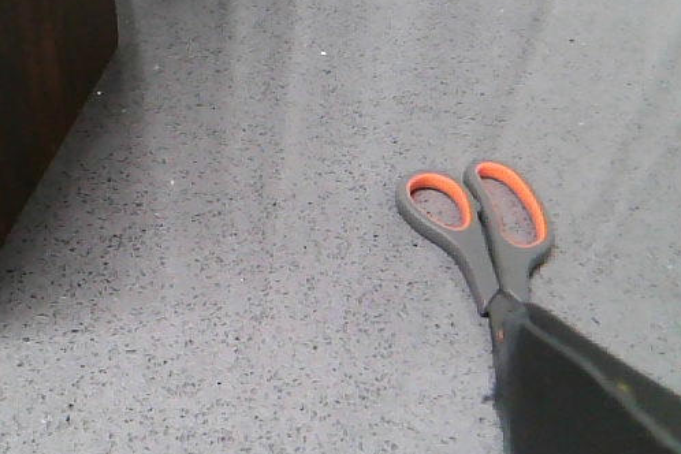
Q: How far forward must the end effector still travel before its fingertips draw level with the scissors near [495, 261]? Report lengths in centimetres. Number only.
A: 19.4
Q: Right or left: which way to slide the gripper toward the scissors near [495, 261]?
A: right
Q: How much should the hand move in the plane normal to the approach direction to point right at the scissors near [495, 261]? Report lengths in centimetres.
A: 12.0 right; 9.1 down
